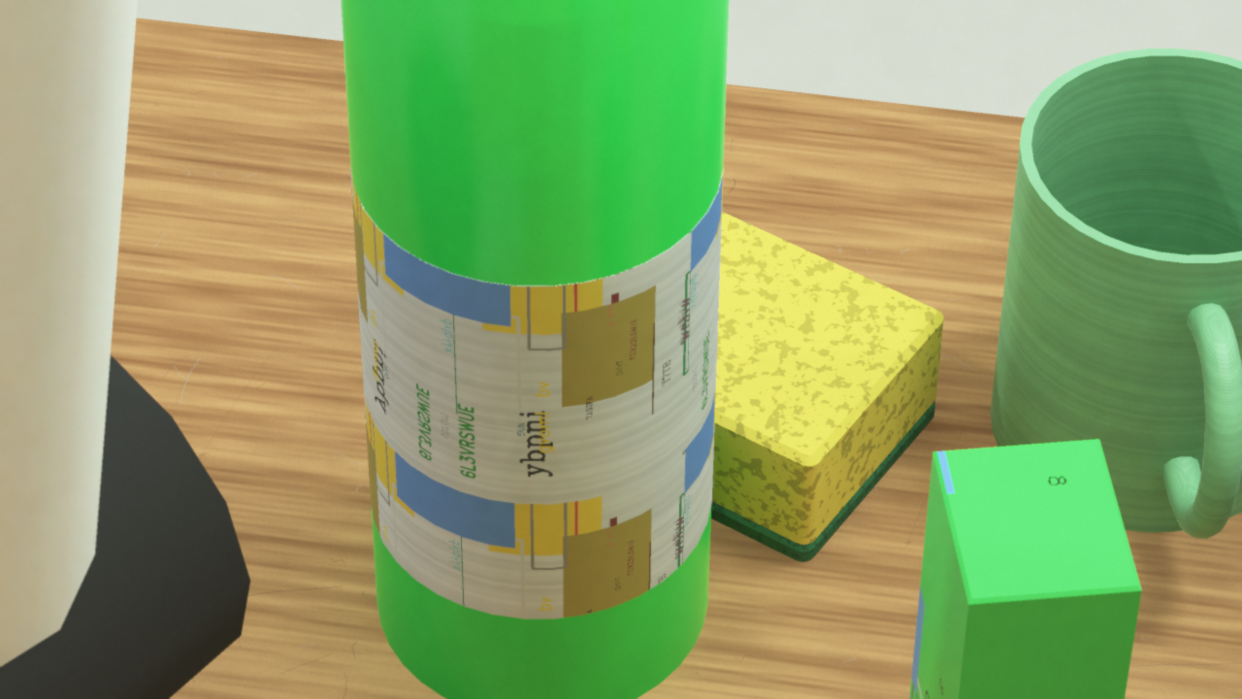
[request] Depth to the mug at x=1123, y=305, please. Report lengths in cm. A rough figure will do. Format: JSON
[reply] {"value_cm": 95}
[request] Who's closer to the camera, the spot at x=848, y=361 or the spot at x=68, y=270? Format: JSON
[reply] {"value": "spot at x=68, y=270"}
[request] Give the depth of the spot at x=1135, y=497 relative to the camera. Report lengths in cm. A rough figure will do. Format: JSON
[reply] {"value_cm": 99}
[request] Say whether the spot at x=820, y=258 is located less than 200 centimeters from the camera that shot this. Format: JSON
[reply] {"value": true}
[request] I need to know which is nearer the camera, the spot at x=729, y=109 or the spot at x=255, y=689. Format: JSON
[reply] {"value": "spot at x=255, y=689"}
[request] Depth of the spot at x=522, y=435 from the viewer? Report lengths in cm. A rough figure will do. Format: JSON
[reply] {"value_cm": 88}
